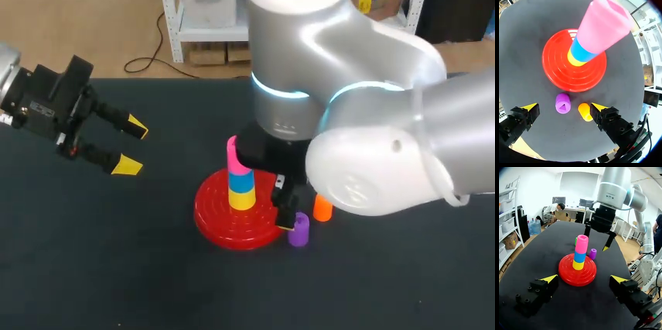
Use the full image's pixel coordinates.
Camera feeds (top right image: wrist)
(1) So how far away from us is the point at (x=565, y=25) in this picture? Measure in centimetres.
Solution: 16.8 centimetres
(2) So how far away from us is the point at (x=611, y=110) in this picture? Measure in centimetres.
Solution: 7.6 centimetres
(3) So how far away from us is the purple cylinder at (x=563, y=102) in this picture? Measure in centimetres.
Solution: 13.3 centimetres
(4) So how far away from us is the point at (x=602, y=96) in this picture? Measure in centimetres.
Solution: 21.6 centimetres
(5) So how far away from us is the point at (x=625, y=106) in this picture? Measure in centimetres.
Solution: 25.3 centimetres
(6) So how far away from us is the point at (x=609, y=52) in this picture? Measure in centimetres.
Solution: 21.0 centimetres
